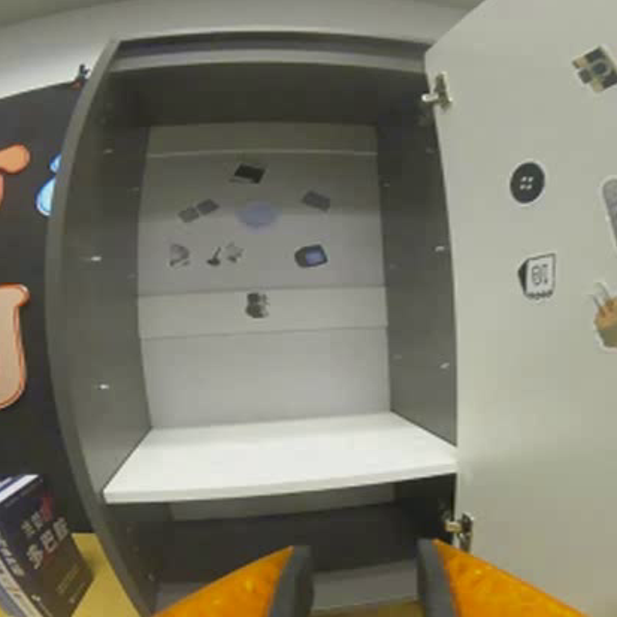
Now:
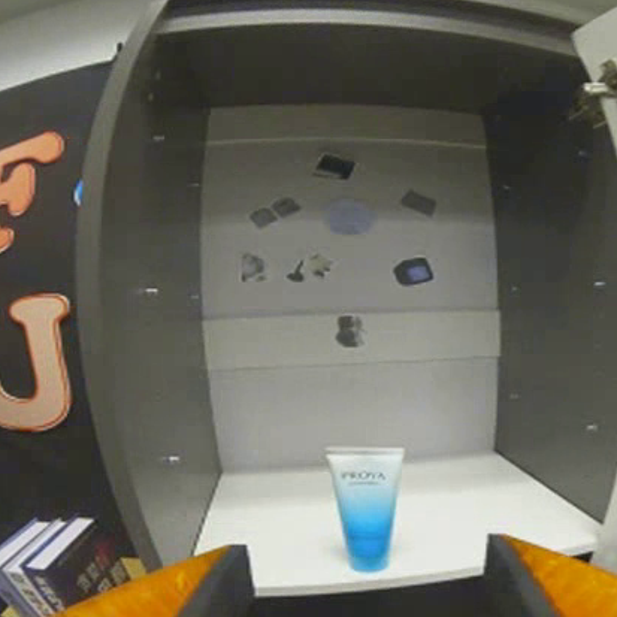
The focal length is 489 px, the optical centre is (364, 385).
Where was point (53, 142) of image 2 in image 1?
[20, 154]
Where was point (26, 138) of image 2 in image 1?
out of view
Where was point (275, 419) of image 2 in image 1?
[195, 380]
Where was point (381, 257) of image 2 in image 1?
[284, 245]
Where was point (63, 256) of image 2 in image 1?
[26, 252]
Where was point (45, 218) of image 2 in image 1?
[10, 220]
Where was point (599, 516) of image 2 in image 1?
[453, 439]
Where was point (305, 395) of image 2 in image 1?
[220, 358]
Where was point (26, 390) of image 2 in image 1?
out of view
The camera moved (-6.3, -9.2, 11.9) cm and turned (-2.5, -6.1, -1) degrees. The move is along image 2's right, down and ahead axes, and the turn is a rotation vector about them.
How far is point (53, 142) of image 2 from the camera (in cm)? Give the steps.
Same point in image 1: (20, 154)
Lens distortion: too large to triangulate
Depth ~ 69.3 cm
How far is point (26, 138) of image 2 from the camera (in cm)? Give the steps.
Same point in image 1: out of view, so can't triangulate
Depth ~ 68.3 cm
